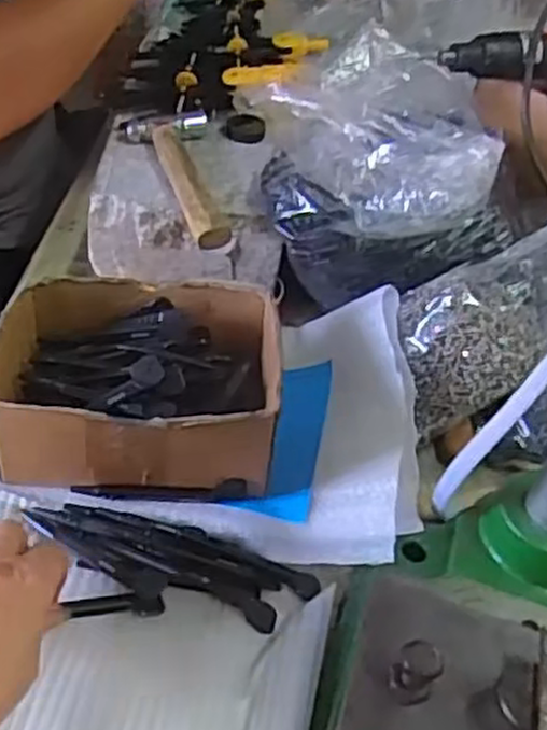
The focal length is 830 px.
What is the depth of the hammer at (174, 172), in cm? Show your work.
Edges: (175, 116), (204, 250)
Physical span parallel to the image plane ≈ 9.9 cm
Span in pixels = √((204 - 175)² + (250 - 116)²) = 137 px
Depth = focal length · physical span / span in pixels = 830 · 9.9 / 137 = 60.0 cm
